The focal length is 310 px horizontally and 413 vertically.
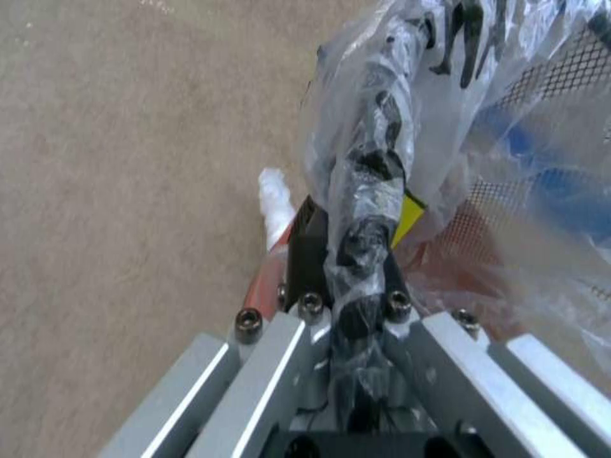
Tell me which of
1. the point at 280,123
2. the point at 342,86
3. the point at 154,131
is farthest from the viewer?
the point at 280,123

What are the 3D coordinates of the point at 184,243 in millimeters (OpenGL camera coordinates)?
(-171, -16, -436)

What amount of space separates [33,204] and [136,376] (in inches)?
8.46

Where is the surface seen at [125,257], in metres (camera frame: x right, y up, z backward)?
(-0.239, -0.029, -0.408)

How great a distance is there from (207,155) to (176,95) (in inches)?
3.74

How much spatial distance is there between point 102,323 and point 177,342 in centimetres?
9.0

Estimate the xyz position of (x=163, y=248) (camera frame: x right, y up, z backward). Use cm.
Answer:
(-19.5, -2.1, -42.6)

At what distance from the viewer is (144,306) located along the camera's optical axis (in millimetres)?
398

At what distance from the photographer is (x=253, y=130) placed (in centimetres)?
52.3

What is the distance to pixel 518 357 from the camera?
7.8 centimetres

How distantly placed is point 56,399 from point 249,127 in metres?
0.370

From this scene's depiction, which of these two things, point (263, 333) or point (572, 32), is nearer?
point (263, 333)

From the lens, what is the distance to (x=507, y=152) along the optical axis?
16.9 centimetres

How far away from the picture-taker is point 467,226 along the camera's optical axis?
189 millimetres

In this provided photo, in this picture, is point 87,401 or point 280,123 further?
point 280,123

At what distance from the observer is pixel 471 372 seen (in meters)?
0.071

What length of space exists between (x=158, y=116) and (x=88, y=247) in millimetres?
177

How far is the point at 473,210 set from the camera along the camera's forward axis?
18.6cm

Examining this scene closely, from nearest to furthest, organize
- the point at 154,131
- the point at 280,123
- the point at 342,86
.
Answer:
the point at 342,86 → the point at 154,131 → the point at 280,123

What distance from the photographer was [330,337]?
9.6 cm

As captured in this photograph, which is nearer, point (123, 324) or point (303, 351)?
point (303, 351)

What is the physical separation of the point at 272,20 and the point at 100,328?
0.493 meters

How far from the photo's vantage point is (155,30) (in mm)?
527
